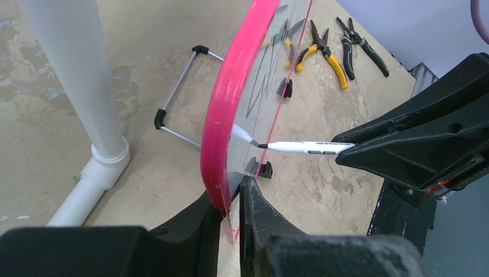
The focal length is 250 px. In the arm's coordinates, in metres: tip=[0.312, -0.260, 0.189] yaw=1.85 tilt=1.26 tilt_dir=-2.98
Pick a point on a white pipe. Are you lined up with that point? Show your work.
White pipe: at (65, 20)
Going straight down, the gripper lands at: (189, 213)
Offset right in the image ≈ -0.089 m
Offset up in the image ≈ 0.049 m
Image right, in the arm's axes = (cos(yaw), sin(yaw)) = (cos(1.85), sin(1.85)) = (-0.276, 0.961)
Image up, in the arm's axes = (-sin(yaw), cos(yaw)) = (-0.961, -0.276)
Move = offset right × image right + offset up × image up = -0.089 × (-0.276, 0.961) + 0.049 × (-0.961, -0.276) = (-0.023, -0.099) m
Goal = tip + move = (0.312, -0.260) + (-0.023, -0.099) = (0.289, -0.359) m
Length of the move = √((-0.023)² + (-0.099)²) = 0.102 m
Lined up (within 0.02 m)? 0.102 ≥ 0.02, so no
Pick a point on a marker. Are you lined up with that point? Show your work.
Marker: at (308, 147)
Going straight down, the gripper lands at: (189, 213)
Offset right in the image ≈ 0.063 m
Offset up in the image ≈ 0.034 m
Image right, in the arm's axes = (cos(yaw), sin(yaw)) = (cos(1.85), sin(1.85)) = (-0.276, 0.961)
Image up, in the arm's axes = (-sin(yaw), cos(yaw)) = (-0.961, -0.276)
Move = offset right × image right + offset up × image up = 0.063 × (-0.276, 0.961) + 0.034 × (-0.961, -0.276) = (-0.050, 0.051) m
Goal = tip + move = (0.312, -0.260) + (-0.050, 0.051) = (0.262, -0.209) m
Length of the move = √((-0.050)² + 0.051²) = 0.071 m
Lined up (within 0.02 m)? 0.071 ≥ 0.02, so no
